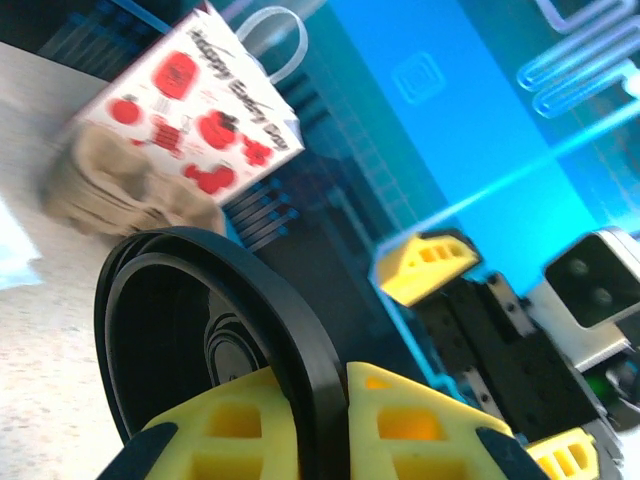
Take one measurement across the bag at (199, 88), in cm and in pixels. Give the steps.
Physical span ≈ 21.2 cm
Edges: (158, 42), (271, 170)
Span in pixels = √((271 - 158)² + (170 - 42)²) = 171 px
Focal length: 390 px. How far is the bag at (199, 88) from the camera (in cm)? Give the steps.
Distance from the camera = focal length × physical span / span in pixels = 390 × 21.2 / 171 = 48.4 cm
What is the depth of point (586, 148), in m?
0.657
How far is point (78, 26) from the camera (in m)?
0.577
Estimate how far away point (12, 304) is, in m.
0.368
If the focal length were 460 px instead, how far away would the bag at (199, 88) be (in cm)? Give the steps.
Distance from the camera = focal length × physical span / span in pixels = 460 × 21.2 / 171 = 57.0 cm
